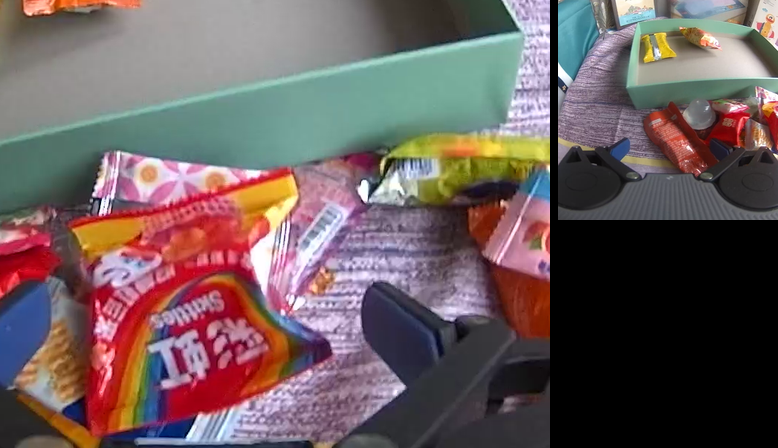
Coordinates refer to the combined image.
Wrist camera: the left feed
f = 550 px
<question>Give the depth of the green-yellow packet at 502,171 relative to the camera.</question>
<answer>Its depth is about 20.8 cm.</answer>
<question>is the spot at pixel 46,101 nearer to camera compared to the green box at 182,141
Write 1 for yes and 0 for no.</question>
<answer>0</answer>
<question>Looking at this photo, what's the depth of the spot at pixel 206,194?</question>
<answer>18.6 cm.</answer>
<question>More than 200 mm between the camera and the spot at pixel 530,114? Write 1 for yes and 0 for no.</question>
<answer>1</answer>
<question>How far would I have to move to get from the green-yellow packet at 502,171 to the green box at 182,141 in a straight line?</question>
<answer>~13.2 cm</answer>
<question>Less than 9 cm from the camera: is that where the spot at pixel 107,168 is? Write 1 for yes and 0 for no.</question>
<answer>0</answer>
